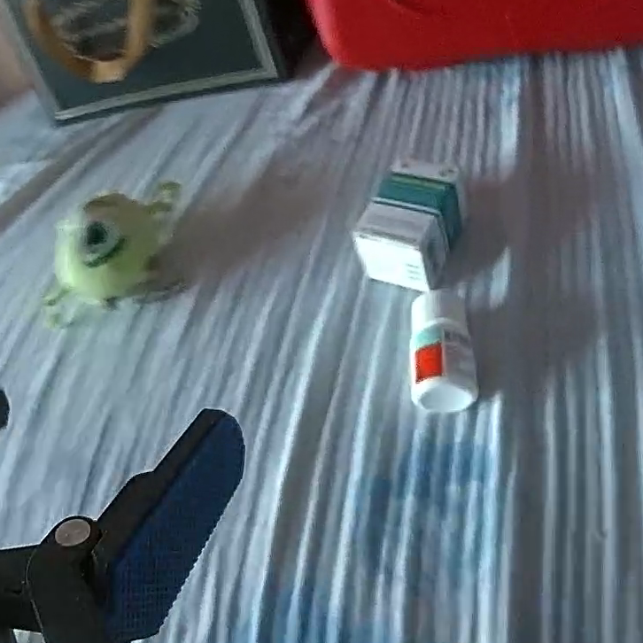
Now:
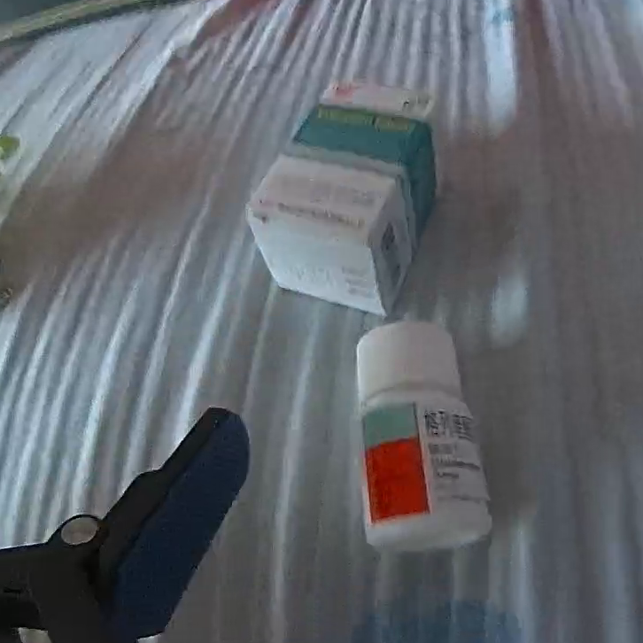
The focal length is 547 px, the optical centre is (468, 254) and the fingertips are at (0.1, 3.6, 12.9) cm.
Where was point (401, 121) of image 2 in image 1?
[438, 183]
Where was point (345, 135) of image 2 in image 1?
[405, 191]
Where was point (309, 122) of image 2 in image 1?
[385, 181]
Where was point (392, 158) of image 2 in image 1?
[432, 205]
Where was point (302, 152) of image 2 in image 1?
[381, 201]
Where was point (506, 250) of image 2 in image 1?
[501, 255]
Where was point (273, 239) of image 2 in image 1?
[366, 248]
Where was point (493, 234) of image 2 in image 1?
[495, 245]
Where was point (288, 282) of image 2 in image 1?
[374, 274]
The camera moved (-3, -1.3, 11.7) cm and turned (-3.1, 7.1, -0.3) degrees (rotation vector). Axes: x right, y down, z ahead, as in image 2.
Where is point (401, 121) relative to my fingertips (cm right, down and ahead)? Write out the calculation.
Same point in image 1: (438, 183)
Lens distortion: small
Without the rotation = (438, 183) rotated by (3.1, -7.1, 0.3) degrees = (369, 151)
Disparity in x = 369 - 401 = -32 px
Pixels from centre = 369 - 468 = -99 px
Depth = (focal length * move right - pixels from centre * move ahead) / disparity = (547 * (-3) - (-99) * 11.7) / (-32) = (-1641 - (-1158.3)) / (-32) = -482.7 / (-32) = 15.1 cm
Right of the camera = (x - centre x) * depth / focal length = (401 - 468) * 15.1 / 547 = -1.8 cm
Down from the camera = (y - centre y) * depth / focal length = (121 - 254) * 15.1 / 547 = -3.7 cm
From the fingertips = (right, down, depth) - fingertips = (-1.8, -3.7, 15.1) - (0.1, 3.6, 12.9) = (-1.9, -7.3, 2.2) cm
Between the fingers? no
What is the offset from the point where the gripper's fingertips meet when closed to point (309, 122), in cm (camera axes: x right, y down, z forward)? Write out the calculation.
Same point in image 1: (385, 181)
Lens distortion: too large to triangulate
Depth ≈ 14.9 cm
Right of the camera ≈ -4.5 cm
Down from the camera ≈ -3.8 cm
From the fingertips = (right, down, depth) - fingertips = (-4.5, -3.8, 14.9) - (0.1, 3.6, 12.9) = (-4.6, -7.4, 2.0) cm
Between the fingers? no
